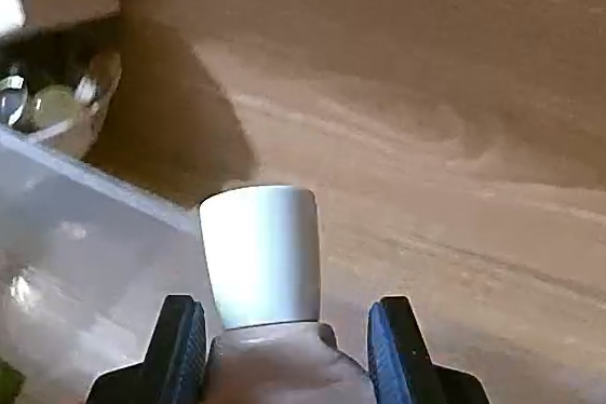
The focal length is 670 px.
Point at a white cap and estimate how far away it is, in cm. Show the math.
Position in the image: (258, 234)
Opposite edges: (255, 186), (268, 324)
Size in the image = √((268 − 255)² + (324 − 186)²) = 139 px
True size ≈ 2.6 cm
Distance = focal length × true size / size in the image = 670 × 2.6 / 139 = 12.5 cm
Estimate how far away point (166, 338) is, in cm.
10.4
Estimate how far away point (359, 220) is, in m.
0.317
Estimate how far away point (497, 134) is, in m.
0.265
